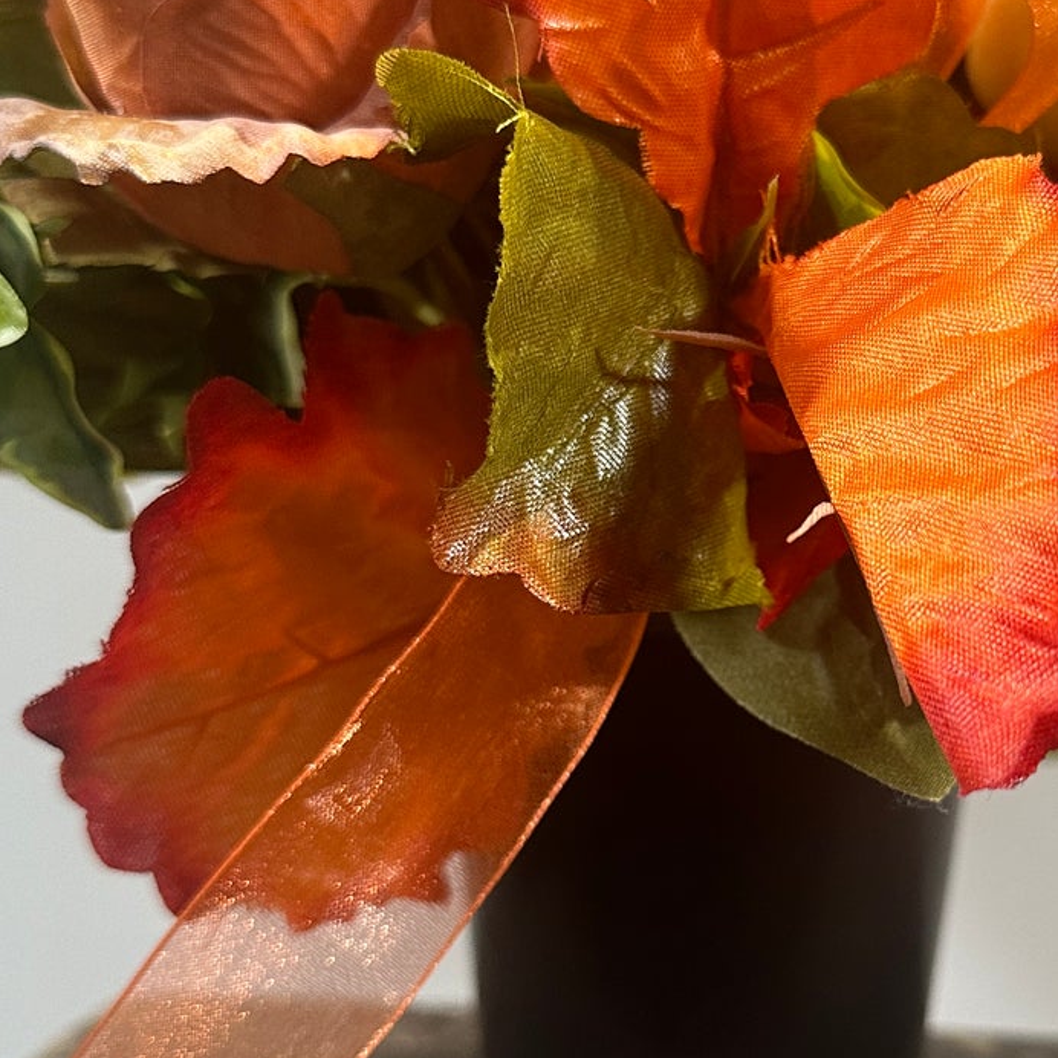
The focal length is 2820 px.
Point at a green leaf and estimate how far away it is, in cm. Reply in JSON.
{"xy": [600, 401], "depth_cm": 40.5}
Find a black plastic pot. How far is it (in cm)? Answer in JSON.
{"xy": [711, 947], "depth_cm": 51.5}
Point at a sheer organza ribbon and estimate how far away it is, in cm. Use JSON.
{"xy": [375, 864], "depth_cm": 44.2}
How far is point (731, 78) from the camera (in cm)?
43.1
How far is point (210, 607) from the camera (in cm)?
45.1
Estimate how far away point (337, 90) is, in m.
0.44
